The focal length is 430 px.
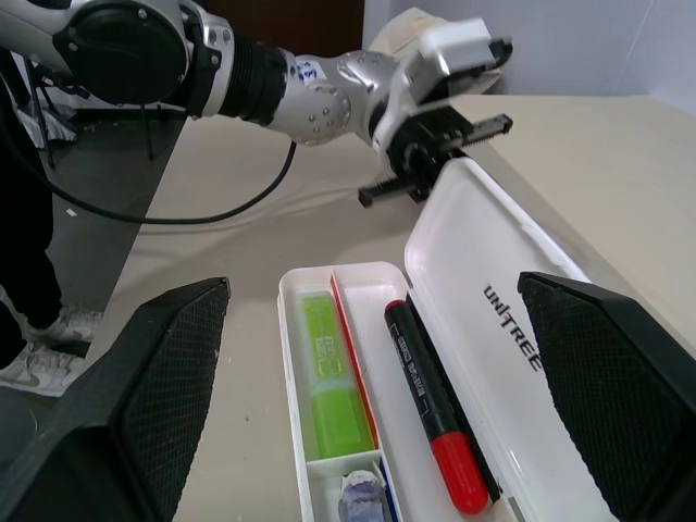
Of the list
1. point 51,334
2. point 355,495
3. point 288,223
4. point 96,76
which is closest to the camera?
point 355,495

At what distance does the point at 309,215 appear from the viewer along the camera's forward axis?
0.377 m

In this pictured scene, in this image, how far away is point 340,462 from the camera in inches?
7.69

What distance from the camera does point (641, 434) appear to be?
0.205 ft

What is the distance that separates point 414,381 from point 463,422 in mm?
32

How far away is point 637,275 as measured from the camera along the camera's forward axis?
0.343 m

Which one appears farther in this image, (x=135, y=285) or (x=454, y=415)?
(x=135, y=285)

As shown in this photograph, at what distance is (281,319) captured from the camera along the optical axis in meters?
0.269

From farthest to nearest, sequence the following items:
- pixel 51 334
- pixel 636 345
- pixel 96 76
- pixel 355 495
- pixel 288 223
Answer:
pixel 51 334, pixel 288 223, pixel 96 76, pixel 355 495, pixel 636 345

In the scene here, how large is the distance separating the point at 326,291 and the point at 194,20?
0.186 meters

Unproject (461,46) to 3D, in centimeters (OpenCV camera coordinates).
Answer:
(6.6, -11.9, 23.5)

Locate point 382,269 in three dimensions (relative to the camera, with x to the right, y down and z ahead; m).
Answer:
(0.028, 0.006, 0.297)

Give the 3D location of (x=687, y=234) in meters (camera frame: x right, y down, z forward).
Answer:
(0.319, -0.024, 0.390)

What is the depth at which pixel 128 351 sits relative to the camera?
6.4 centimetres

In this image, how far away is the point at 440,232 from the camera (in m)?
0.277

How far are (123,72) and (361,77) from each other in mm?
161

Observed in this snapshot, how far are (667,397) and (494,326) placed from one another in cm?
16.7

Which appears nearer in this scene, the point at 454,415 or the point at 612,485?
the point at 612,485

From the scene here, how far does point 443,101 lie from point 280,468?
24.0 cm

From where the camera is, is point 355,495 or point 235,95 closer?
point 355,495

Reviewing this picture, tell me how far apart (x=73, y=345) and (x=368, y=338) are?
41.19 inches

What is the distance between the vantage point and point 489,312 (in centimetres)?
22.7

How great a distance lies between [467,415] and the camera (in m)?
0.212
